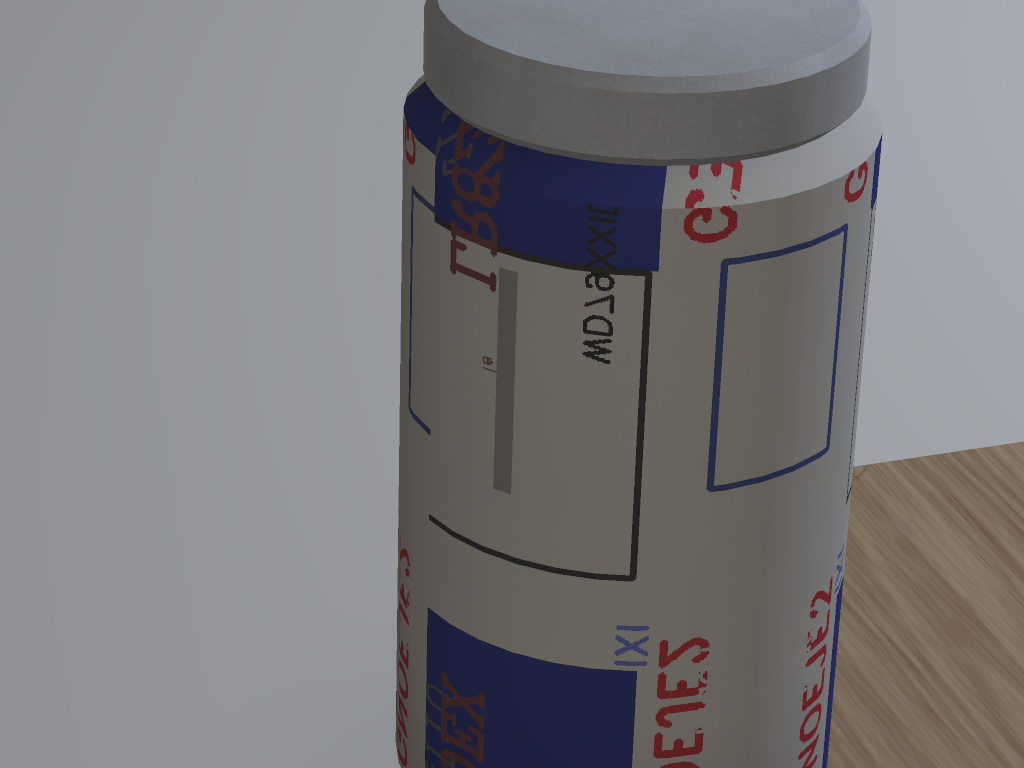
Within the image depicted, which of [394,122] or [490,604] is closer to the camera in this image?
[490,604]

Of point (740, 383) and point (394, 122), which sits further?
point (394, 122)

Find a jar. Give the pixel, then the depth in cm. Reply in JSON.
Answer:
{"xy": [630, 379], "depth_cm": 49.6}

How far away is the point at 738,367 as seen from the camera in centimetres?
49.8

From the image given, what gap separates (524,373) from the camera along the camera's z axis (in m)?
0.501

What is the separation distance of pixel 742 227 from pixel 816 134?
0.066ft

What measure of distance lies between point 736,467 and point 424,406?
55 mm

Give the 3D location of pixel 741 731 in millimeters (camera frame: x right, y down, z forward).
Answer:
(39, 60, 533)

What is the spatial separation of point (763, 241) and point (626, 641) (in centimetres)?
7.4

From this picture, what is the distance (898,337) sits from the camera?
0.749m

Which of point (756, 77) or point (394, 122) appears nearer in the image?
point (756, 77)

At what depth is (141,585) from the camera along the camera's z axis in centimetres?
63.5

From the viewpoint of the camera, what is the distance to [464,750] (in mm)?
541

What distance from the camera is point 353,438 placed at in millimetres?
695

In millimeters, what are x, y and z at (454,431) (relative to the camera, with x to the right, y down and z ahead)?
(-10, 8, 516)

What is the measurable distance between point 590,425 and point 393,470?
0.609 feet

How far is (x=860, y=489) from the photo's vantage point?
0.678 meters

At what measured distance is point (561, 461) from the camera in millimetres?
505
